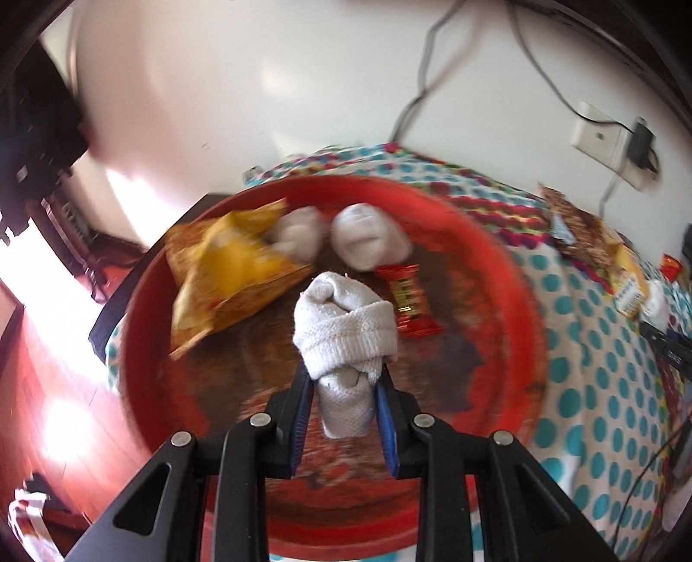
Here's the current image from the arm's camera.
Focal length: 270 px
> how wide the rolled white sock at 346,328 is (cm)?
4.0
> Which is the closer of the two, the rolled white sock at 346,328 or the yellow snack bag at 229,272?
rolled white sock
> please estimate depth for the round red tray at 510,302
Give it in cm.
18.8
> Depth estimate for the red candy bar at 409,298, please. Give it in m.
0.190
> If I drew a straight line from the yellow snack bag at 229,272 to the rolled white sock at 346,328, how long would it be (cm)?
10.2
